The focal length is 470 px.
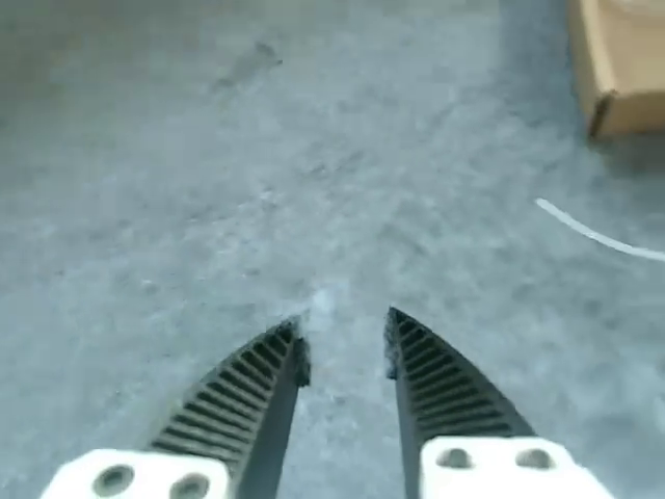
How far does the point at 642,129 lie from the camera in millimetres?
204

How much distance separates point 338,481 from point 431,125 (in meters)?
0.180

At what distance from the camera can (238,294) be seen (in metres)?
0.262

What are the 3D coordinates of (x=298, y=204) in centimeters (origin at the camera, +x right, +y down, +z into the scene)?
(-1.8, -2.5, 25.8)

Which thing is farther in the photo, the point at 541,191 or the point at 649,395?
the point at 541,191

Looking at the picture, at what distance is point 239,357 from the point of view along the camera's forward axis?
4.29 inches

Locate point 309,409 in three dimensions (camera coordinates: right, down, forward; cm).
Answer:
(-1.1, 8.0, 23.5)

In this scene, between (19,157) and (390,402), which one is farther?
(19,157)

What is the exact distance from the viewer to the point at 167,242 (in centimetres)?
28.6

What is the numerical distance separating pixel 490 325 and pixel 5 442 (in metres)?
0.312

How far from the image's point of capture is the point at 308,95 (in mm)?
270

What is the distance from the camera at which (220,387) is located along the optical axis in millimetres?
99

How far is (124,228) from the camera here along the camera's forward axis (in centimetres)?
30.1

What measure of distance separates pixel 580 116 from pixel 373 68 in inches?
4.24

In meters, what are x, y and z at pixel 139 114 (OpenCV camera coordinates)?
(-0.128, -0.090, 0.316)

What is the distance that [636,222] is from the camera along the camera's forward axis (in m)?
0.198

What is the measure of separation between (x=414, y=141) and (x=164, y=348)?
182mm

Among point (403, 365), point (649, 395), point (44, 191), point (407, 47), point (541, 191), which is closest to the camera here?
point (403, 365)

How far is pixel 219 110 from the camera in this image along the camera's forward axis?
29.1 cm

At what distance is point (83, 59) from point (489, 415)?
0.378 metres

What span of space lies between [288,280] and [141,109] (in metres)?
0.164

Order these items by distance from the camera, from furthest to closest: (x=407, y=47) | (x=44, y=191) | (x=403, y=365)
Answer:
1. (x=44, y=191)
2. (x=407, y=47)
3. (x=403, y=365)

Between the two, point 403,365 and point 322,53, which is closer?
point 403,365
